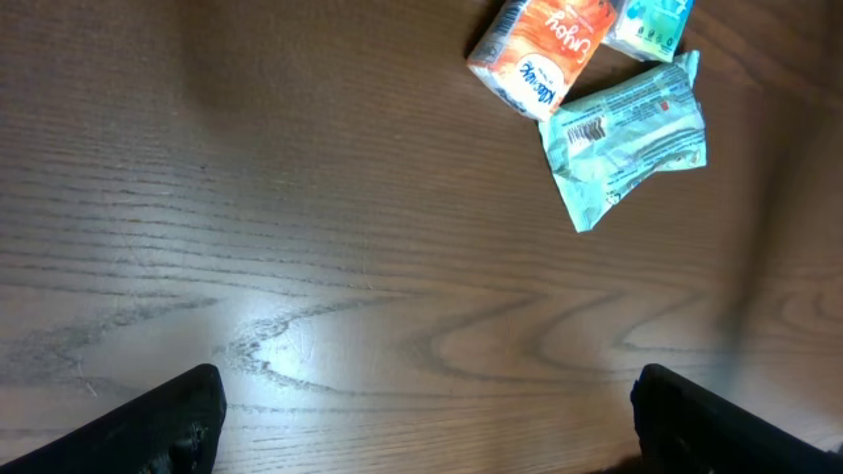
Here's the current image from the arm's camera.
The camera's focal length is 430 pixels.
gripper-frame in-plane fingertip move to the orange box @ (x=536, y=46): 58 mm to the right, 64 mm up
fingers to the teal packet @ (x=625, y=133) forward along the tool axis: 192 mm
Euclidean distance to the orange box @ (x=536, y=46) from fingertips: 189 mm
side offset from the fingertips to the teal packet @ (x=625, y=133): 123 mm to the right
